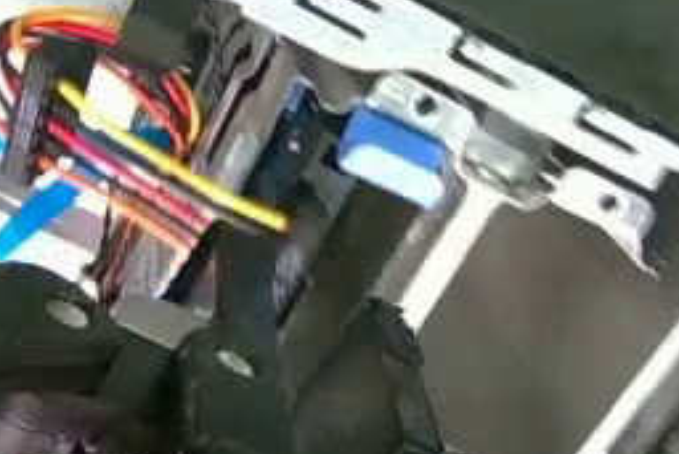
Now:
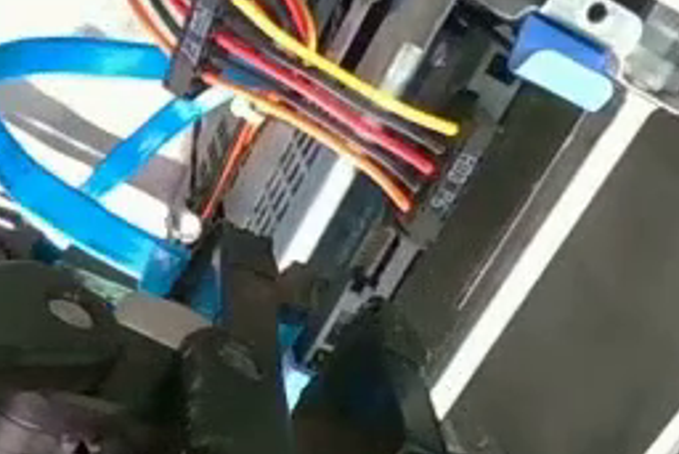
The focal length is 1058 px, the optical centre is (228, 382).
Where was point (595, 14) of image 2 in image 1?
[423, 107]
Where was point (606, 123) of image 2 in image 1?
[447, 217]
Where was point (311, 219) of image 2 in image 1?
hidden
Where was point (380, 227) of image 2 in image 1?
hidden
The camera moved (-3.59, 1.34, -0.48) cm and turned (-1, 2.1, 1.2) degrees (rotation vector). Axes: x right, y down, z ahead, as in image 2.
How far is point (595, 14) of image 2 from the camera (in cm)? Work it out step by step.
In image 1: (423, 107)
Lens distortion: small
Without the rotation = (423, 107) rotated by (1, -2.1, -1.2) degrees = (378, 85)
Shift in x = 378 - 595 = -217 px
Pixels from centre = 378 - 228 = 150 px
Depth = (focal length · move right - pixels from centre · move ahead) / shift = (1058 · (-3.59) - 150 · (-0.48)) / (-217) = (-3798.22 - (-72)) / (-217) = -3726.22 / (-217) = 17.2 cm
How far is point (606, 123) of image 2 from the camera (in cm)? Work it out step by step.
In image 1: (447, 217)
Lens distortion: small
Without the rotation = (447, 217) rotated by (1, -2.1, -1.2) degrees = (404, 195)
Shift in x = 404 - 606 = -202 px
Pixels from centre = 404 - 228 = 176 px
Depth = (focal length · move right - pixels from centre · move ahead) / shift = (1058 · (-3.59) - 176 · (-0.48)) / (-202) = (-3798.22 - (-84.48)) / (-202) = -3713.74 / (-202) = 18.4 cm
